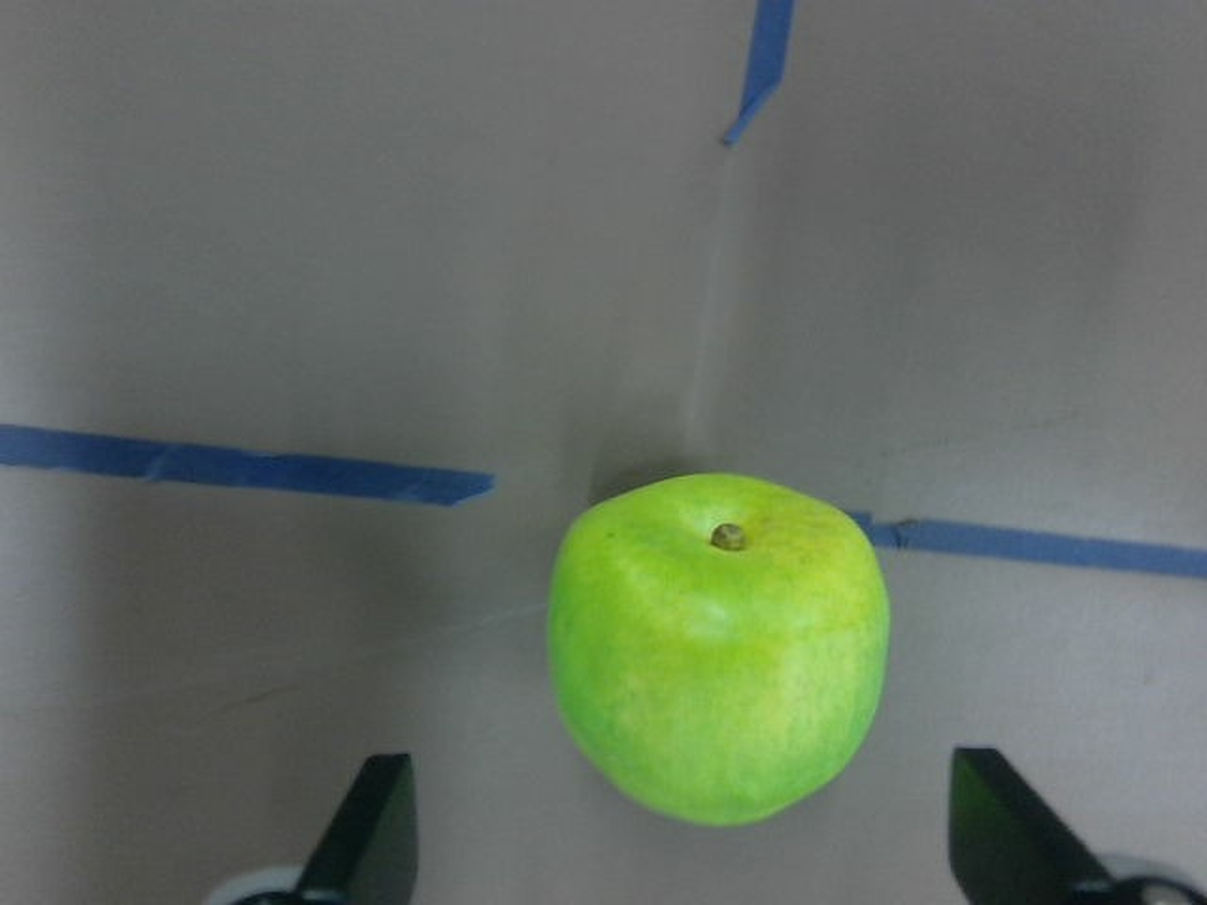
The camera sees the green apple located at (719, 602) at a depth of 17.7 cm.
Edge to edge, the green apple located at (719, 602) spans 7.6 cm.
